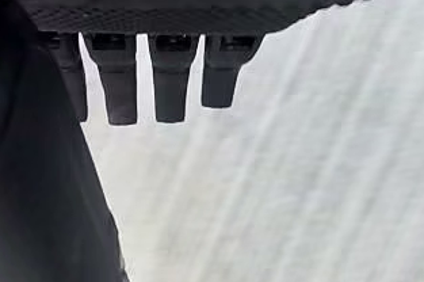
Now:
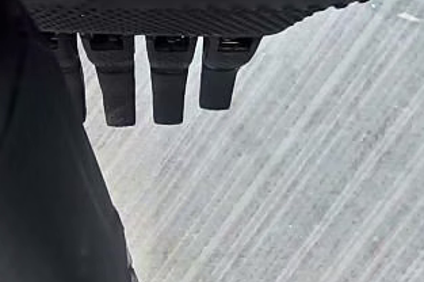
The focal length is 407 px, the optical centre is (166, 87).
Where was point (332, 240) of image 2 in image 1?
[334, 203]
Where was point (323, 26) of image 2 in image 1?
hidden
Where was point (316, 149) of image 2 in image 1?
[303, 119]
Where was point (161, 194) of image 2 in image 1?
[161, 192]
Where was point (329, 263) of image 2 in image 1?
[335, 226]
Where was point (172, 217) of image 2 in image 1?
[176, 212]
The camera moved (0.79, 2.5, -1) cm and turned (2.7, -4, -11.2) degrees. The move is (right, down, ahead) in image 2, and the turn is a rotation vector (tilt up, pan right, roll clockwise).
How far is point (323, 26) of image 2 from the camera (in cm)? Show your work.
Same point in image 1: hidden, so can't triangulate
Estimated depth: about 57.6 cm
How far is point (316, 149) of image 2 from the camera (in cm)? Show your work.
Same point in image 1: (303, 119)
Lens distortion: small
With the camera's turn undone = (303, 119) rotated by (-2.7, 4, 11.2) degrees = (325, 169)
Shift in y = 169 - 149 = 20 px
Pixels from centre = 169 - 87 = 82 px
Depth = (focal length * move down - pixels from centre * move ahead) / shift = (407 * 2.5 - 82 * (-1)) / 20 = (1017.5 - (-82)) / 20 = 1099.5 / 20 = 55.0 cm
